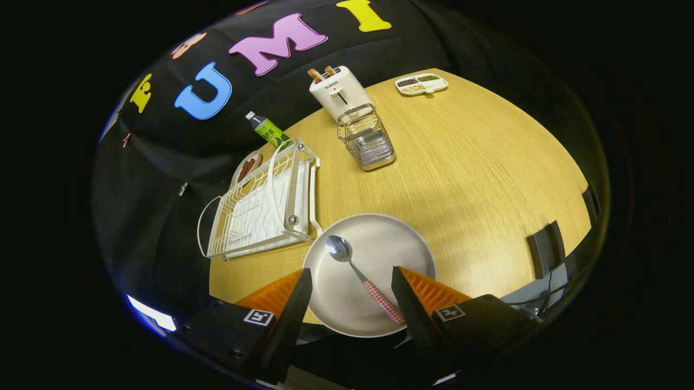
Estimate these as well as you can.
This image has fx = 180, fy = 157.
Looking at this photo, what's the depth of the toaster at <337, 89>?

About 343 millimetres.

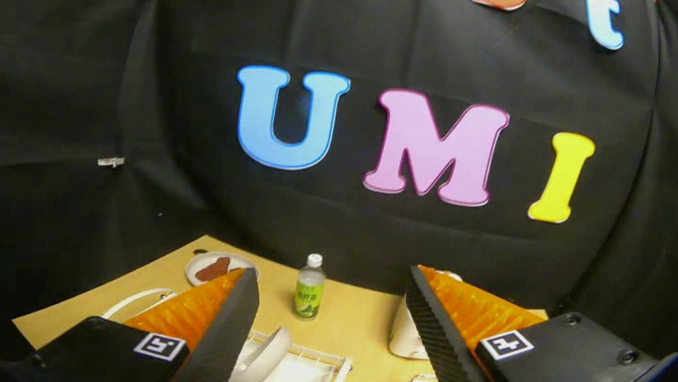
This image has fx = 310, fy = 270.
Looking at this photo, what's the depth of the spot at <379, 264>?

About 891 millimetres.

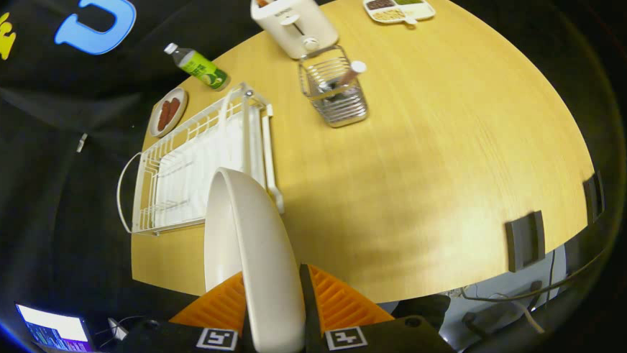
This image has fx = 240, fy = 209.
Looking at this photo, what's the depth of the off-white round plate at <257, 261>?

About 92 millimetres.

